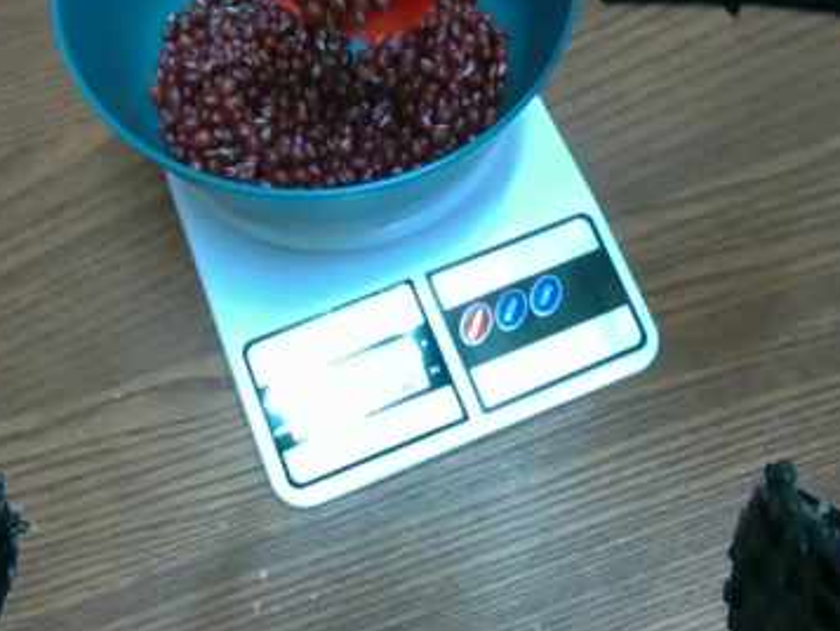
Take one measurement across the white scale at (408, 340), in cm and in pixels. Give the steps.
True size ≈ 15.2 cm
Edge pixels: (225, 347), (603, 216)
Size in pixels = sqrt((603 - 225)^2 + (347 - 216)^2) = 400 px
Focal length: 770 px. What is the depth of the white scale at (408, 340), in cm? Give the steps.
Distance from the camera = focal length * true size / size in pixels = 770 * 15.2 / 400 = 29.3 cm
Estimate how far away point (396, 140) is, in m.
0.263
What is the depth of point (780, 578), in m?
0.086
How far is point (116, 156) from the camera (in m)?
0.335
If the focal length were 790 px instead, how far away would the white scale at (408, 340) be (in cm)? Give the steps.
Distance from the camera = focal length * true size / size in pixels = 790 * 15.2 / 400 = 30.0 cm
